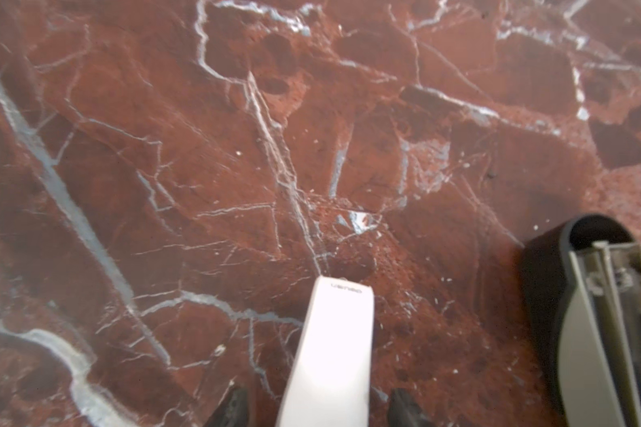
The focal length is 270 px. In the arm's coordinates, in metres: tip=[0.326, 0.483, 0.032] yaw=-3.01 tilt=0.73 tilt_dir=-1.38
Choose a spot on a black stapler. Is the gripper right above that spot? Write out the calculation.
Black stapler: at (609, 356)
Spot straight below the gripper: (311, 400)
Gap right in the picture ≈ 0.096 m
Gap up in the picture ≈ 0.014 m
Picture right, in the arm's axes = (cos(yaw), sin(yaw)) = (cos(-3.01), sin(-3.01)) = (-0.991, -0.131)
Picture up, in the arm's axes = (-sin(yaw), cos(yaw)) = (0.131, -0.991)
Move = gap right × picture right + gap up × picture up = 0.096 × (-0.991, -0.131) + 0.014 × (0.131, -0.991) = (-0.093, -0.026) m
Goal = tip + move = (0.326, 0.483) + (-0.093, -0.026) = (0.233, 0.457) m
Length of the move = √((-0.093)² + (-0.026)²) = 0.097 m
Lined up (within 0.02 m)? 0.097 ≥ 0.02, so no
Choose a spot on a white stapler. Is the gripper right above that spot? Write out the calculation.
White stapler: at (327, 369)
Spot straight below the gripper: (311, 400)
Gap right in the picture ≈ 0.006 m
Gap up in the picture ≈ 0.011 m
Picture right, in the arm's axes = (cos(yaw), sin(yaw)) = (cos(-3.01), sin(-3.01)) = (-0.991, -0.131)
Picture up, in the arm's axes = (-sin(yaw), cos(yaw)) = (0.131, -0.991)
Move = gap right × picture right + gap up × picture up = 0.006 × (-0.991, -0.131) + 0.011 × (0.131, -0.991) = (-0.005, -0.012) m
Goal = tip + move = (0.326, 0.483) + (-0.005, -0.012) = (0.321, 0.471) m
Length of the move = √((-0.005)² + (-0.012)²) = 0.013 m
Lined up (within 0.02 m)? 0.013 < 0.02, so yes
